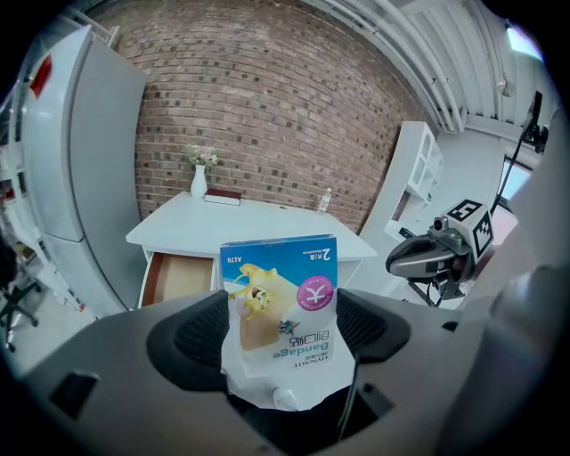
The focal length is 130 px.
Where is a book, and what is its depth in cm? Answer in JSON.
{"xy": [223, 197], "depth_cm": 80.1}
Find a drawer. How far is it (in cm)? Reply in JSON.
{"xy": [171, 276], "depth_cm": 52.0}
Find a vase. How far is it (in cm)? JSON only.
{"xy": [199, 187], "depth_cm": 76.3}
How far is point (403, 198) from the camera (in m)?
1.558
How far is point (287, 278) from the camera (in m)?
0.083
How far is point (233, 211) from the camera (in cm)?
76.7
